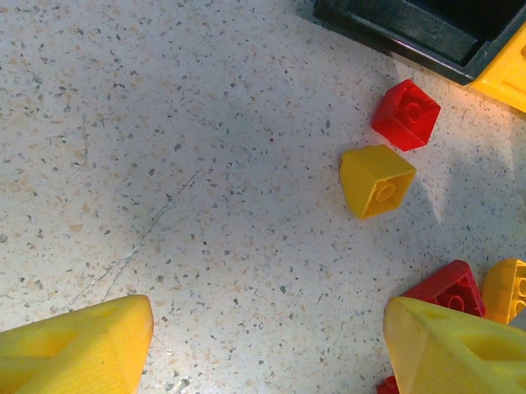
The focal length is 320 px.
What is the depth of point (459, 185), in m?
0.240
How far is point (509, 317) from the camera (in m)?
0.213
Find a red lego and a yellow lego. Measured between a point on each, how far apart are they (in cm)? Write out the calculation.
Red lego: pixel (404, 113), depth: about 20.0 cm
Yellow lego: pixel (376, 179), depth: about 17.4 cm
Difference in the image plane: about 5.0 cm
Depth difference = 20.0 - 17.4 = 2.6 cm
Straight-line distance = sqrt(difference in the image plane^2 + depth difference^2) = sqrt(5.0^2 + 2.6^2) = 5.6 cm
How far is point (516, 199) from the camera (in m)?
0.261
